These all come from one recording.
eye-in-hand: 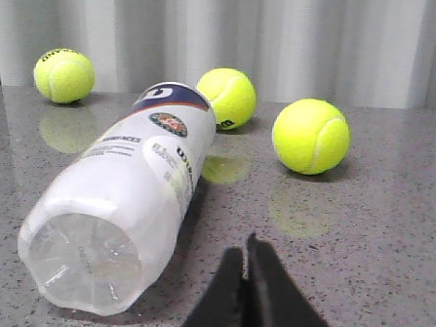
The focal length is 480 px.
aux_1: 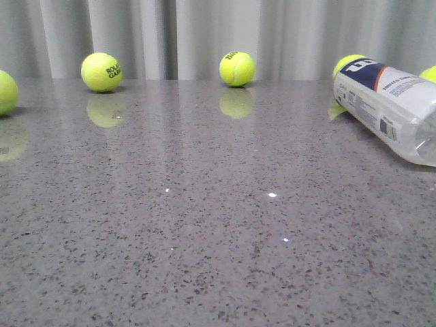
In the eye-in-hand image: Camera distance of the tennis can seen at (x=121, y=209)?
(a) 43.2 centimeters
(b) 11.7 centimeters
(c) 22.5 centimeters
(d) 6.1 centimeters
(c) 22.5 centimeters
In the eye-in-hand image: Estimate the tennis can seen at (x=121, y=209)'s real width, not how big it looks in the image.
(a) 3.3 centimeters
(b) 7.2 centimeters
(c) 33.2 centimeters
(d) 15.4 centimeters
(b) 7.2 centimeters
